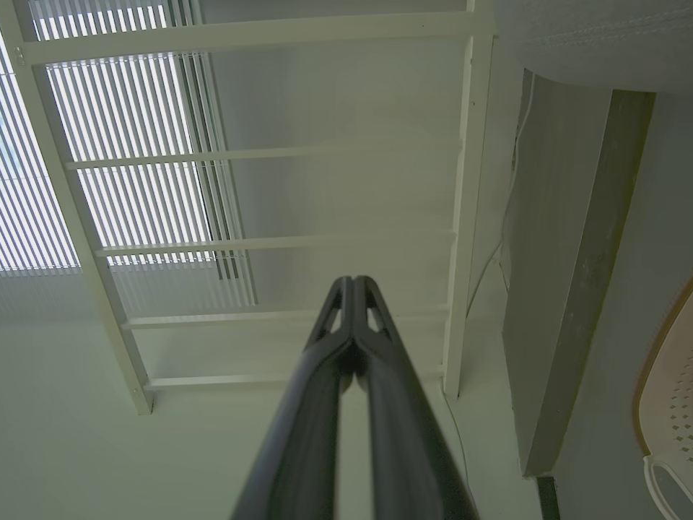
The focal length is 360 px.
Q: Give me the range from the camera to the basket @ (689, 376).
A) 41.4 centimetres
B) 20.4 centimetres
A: A
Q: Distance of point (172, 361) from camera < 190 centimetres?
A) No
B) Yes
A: B
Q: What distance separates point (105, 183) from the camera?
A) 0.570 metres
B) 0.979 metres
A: B
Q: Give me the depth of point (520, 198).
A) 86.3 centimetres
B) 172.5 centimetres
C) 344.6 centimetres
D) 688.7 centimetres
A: A
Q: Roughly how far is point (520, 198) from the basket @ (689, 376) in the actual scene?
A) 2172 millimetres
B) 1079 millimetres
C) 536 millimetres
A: C
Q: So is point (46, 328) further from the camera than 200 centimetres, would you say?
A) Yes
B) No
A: B
